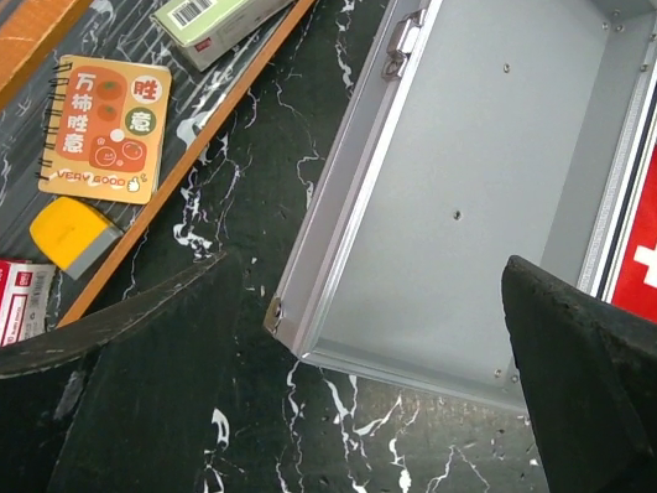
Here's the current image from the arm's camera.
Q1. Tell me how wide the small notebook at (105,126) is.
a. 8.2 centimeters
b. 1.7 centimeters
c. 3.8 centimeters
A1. a

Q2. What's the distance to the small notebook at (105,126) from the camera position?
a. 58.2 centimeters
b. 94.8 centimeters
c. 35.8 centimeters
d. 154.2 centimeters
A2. c

